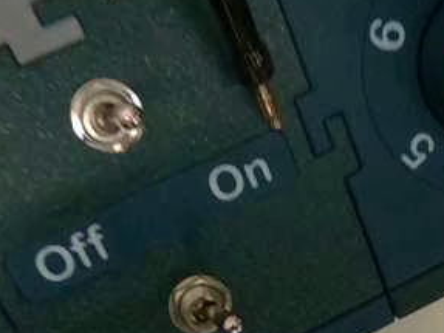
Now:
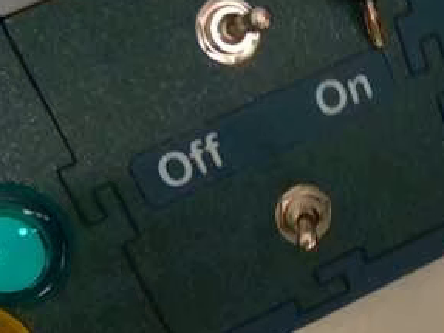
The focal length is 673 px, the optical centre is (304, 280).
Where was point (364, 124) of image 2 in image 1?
[264, 209]
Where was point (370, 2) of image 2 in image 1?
[262, 86]
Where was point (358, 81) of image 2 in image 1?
[255, 165]
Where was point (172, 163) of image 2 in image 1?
[51, 257]
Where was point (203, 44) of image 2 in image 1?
[79, 132]
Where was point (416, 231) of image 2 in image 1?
[327, 316]
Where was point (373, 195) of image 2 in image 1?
[277, 282]
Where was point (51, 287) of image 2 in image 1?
out of view
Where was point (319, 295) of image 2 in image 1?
out of view
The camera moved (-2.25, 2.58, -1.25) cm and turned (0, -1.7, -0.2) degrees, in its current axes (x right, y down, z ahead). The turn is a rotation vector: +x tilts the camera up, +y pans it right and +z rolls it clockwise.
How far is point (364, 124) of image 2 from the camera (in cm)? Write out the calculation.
In image 1: (264, 209)
Lens distortion: small
With the camera's turn undone = (264, 209) rotated by (0, 1.7, 0.2) degrees = (284, 209)
Disparity in y = 209 - 124 = 85 px
Pixels from centre = 209 - 280 = -71 px
Depth = (focal length * move down - pixels from centre * move ahead) / disparity = (673 * 2.58 - (-71) * (-1.25)) / 85 = (1736.34 - 88.75) / 85 = 1647.59 / 85 = 19.4 cm
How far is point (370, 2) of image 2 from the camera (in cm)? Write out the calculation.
In image 1: (262, 86)
Lens distortion: small
With the camera's turn undone = (262, 86) rotated by (0, 1.7, 0.2) degrees = (283, 86)
Disparity in x = 283 - 370 = -87 px
Pixels from centre = 283 - 304 = -21 px
Depth = (focal length * move right - pixels from centre * move ahead) / disparity = (673 * (-2.25) - (-21) * (-1.25)) / (-87) = (-1514.25 - 26.25) / (-87) = -1540.5 / (-87) = 17.7 cm
